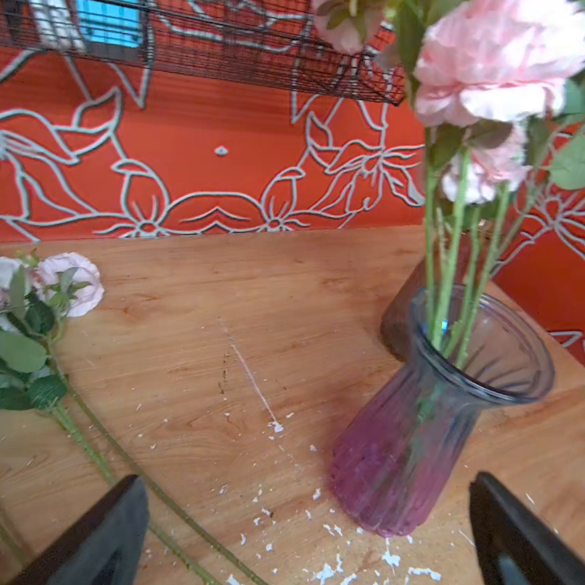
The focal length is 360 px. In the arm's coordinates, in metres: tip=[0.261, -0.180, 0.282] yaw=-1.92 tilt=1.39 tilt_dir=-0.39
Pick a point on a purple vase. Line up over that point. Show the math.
Purple vase: at (401, 442)
Spot straight below the gripper: below the image
Offset right in the image ≈ 0.115 m
Offset up in the image ≈ 0.111 m
Image right, in the arm's axes = (cos(yaw), sin(yaw)) = (cos(-1.92), sin(-1.92)) = (-0.342, -0.940)
Image up, in the arm's axes = (-sin(yaw), cos(yaw)) = (0.940, -0.342)
Move = offset right · image right + offset up · image up = 0.115 · (-0.342, -0.940) + 0.111 · (0.940, -0.342) = (0.065, -0.146) m
Target = tip + move = (0.261, -0.180) + (0.065, -0.146) = (0.326, -0.326) m
Length of the move = √(0.065² + (-0.146)²) = 0.160 m
Already lined up (within 0.02 m)? 0.160 ≥ 0.02, so no
